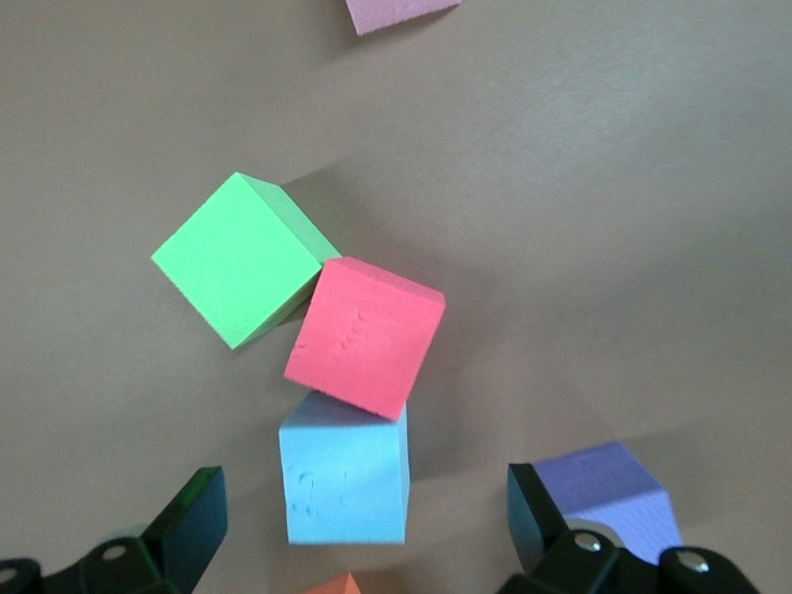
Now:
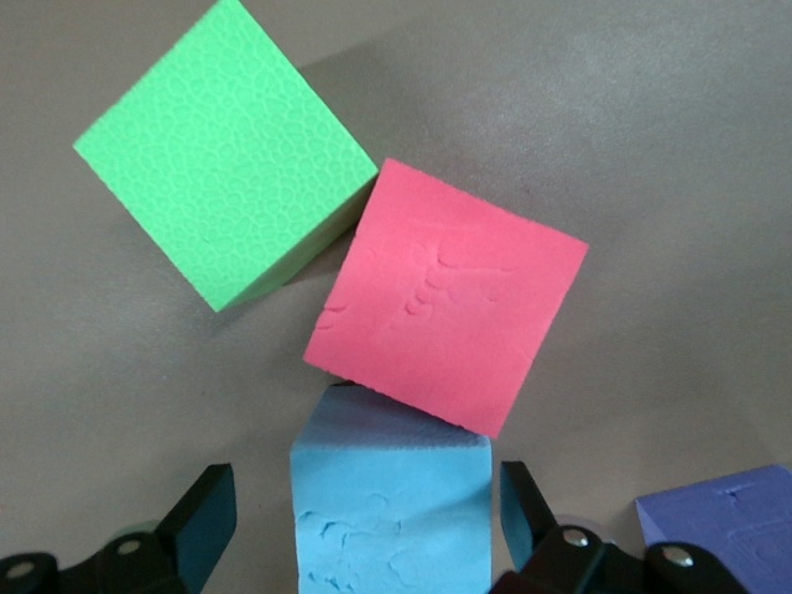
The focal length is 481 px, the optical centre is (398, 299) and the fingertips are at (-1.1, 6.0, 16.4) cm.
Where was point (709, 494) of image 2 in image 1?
[567, 461]
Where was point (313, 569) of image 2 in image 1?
[295, 502]
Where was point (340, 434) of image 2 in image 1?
[309, 420]
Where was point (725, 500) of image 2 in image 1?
[575, 465]
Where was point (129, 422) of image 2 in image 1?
[177, 419]
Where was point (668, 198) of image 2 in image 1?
[529, 261]
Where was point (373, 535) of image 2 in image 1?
[330, 481]
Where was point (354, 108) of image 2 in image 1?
[320, 209]
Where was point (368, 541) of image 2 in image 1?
[326, 484]
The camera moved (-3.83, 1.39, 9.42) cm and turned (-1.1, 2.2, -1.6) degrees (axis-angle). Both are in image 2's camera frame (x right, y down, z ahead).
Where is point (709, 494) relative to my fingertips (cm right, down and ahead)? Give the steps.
Same point in image 1: (567, 461)
Lens distortion: small
Without the rotation = (567, 461) rotated by (1.1, -2.2, 1.6) degrees = (541, 453)
Parallax in x = 541 − 709 = -168 px
Pixels from centre = 541 − 398 = 143 px
Depth = (focal length × move right − pixels from centre × move ahead) ÷ parallax = (481 × (-3.83) − 143 × 9.42) ÷ (-168) = (-1842.23 − 1347.06) ÷ (-168) = -3189.29 ÷ (-168) = 19.0 cm
Right of the camera ≈ 12.5 cm
Down from the camera ≈ 7.8 cm
From the fingertips = (right, down, depth) − fingertips = (12.5, 7.8, 19.0) − (-1.1, 6.0, 16.4) = (13.6, 1.8, 2.6) cm
Would closing now pinch that exact spot? no
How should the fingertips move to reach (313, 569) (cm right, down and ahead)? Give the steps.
Same point in image 1: (295, 502)
Lens distortion: small
Without the rotation = (295, 502) rotated by (1.1, -2.2, 1.6) degrees = (271, 490)
Parallax in y = 490 − 569 = -79 px
Pixels from centre = 490 − 299 = 191 px
Depth = (focal length × move down − pixels from centre × move ahead) ÷ parallax = (481 × 1.39 − 191 × 9.42) ÷ (-79) = (668.59 − 1799.22) ÷ (-79) = -1130.63 ÷ (-79) = 14.3 cm
Right of the camera = (x − centre x) × depth ÷ focal length = (313 − 398) × 14.3 ÷ 481 = -2.5 cm
Down from the camera = (y − centre y) × depth ÷ focal length = (569 − 299) × 14.3 ÷ 481 = 8.0 cm
From the fingertips = (right, down, depth) − fingertips = (-2.5, 8.0, 14.3) − (-1.1, 6.0, 16.4) = (-1.4, 2.0, -2.1) cm
Would closing now pinch that exact spot? no
